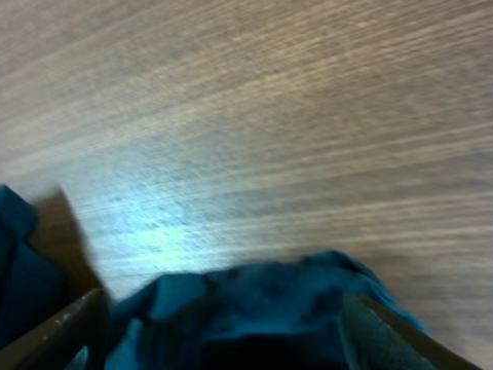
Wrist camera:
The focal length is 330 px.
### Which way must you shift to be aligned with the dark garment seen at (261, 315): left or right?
right

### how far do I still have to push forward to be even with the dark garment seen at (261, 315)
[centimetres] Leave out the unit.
3.3

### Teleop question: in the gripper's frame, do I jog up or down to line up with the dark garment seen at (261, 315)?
down

